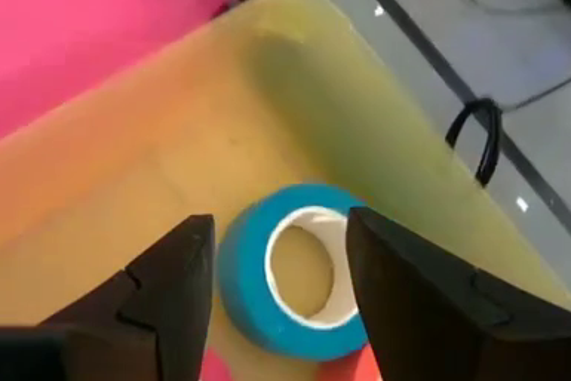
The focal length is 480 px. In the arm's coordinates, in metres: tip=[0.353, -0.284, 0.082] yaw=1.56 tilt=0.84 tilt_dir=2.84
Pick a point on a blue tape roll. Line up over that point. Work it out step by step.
Blue tape roll: at (258, 312)
Going straight down, the gripper lands at: (194, 281)
Error right in the image ≈ 0.018 m
Error up in the image ≈ -0.012 m
Image right, in the arm's axes = (cos(yaw), sin(yaw)) = (cos(1.56), sin(1.56)) = (0.011, 1.000)
Image up, in the arm's axes = (-sin(yaw), cos(yaw)) = (-1.000, 0.011)
Move = error right * image right + error up * image up = 0.018 * (0.011, 1.000) + (-0.012) * (-1.000, 0.011) = (0.012, 0.018) m
Target = tip + move = (0.353, -0.284) + (0.012, 0.018) = (0.365, -0.266) m
Distance to move = sqrt(0.012^2 + 0.018^2) = 0.022 m
Lined up already (within 0.02 m)? 0.022 >= 0.02, so no
